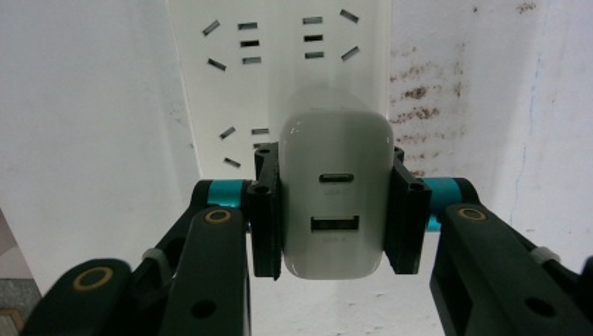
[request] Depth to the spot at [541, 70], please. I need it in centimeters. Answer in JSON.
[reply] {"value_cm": 14.8}
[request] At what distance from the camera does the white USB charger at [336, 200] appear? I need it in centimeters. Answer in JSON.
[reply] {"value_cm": 9.2}
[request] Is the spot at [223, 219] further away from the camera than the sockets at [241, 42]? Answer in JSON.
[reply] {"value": false}
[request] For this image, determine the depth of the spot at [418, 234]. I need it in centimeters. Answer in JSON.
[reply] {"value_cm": 8.7}
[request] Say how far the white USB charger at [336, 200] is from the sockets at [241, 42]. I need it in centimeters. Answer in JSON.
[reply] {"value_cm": 7.3}
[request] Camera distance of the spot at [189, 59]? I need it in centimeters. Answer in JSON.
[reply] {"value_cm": 12.2}
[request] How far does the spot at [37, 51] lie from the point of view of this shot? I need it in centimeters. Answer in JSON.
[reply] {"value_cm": 14.8}
